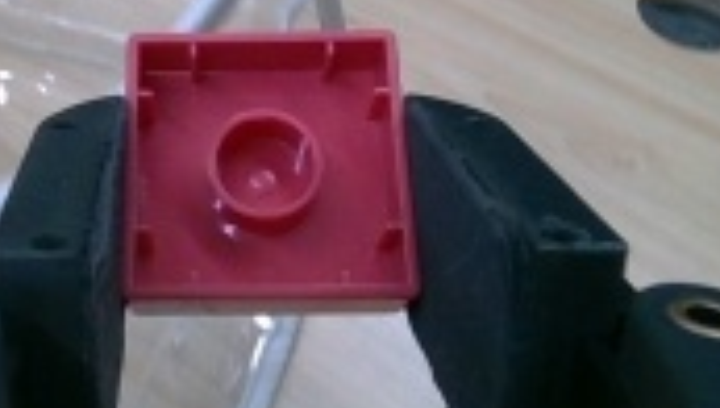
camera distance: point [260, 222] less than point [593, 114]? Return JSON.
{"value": true}
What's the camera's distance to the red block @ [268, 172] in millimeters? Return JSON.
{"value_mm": 107}
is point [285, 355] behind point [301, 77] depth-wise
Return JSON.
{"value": true}
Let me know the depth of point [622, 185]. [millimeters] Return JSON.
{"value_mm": 383}
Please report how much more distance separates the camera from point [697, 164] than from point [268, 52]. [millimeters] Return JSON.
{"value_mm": 278}
